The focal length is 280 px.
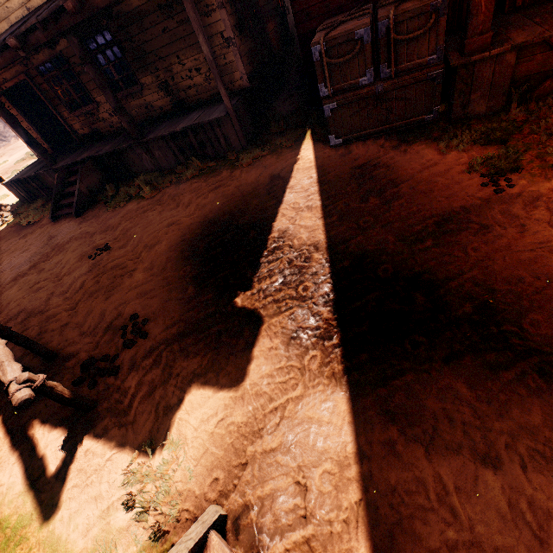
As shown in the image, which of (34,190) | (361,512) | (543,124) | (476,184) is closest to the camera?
(361,512)

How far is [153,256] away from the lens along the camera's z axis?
5.28 meters

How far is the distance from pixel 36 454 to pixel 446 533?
13.5 feet

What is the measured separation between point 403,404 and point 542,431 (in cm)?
89

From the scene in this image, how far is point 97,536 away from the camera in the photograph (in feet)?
7.93

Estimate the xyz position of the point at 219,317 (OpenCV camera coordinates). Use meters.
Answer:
(-0.75, 0.55, 3.69)

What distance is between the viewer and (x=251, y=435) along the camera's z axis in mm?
2568

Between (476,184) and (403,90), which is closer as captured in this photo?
(476,184)

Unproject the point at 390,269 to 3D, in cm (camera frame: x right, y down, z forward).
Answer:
(136, -9, 330)

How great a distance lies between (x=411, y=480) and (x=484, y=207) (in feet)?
10.5

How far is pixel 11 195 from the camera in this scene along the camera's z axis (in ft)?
43.6

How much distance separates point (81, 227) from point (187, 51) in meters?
5.57

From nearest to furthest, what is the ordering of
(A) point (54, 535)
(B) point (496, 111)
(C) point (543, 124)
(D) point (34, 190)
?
(A) point (54, 535)
(C) point (543, 124)
(B) point (496, 111)
(D) point (34, 190)

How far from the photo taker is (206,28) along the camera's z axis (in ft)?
22.9

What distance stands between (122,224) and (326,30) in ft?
19.6

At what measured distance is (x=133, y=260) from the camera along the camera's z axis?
5426 millimetres

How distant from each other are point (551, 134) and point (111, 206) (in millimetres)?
9262

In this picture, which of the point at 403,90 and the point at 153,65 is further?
the point at 153,65

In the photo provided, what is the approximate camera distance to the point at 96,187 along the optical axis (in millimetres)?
8625

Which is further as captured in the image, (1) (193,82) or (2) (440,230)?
(1) (193,82)

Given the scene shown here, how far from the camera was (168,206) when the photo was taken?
21.8ft

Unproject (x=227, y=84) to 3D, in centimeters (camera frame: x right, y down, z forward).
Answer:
(-139, -546, 785)

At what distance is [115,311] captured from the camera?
4.49m
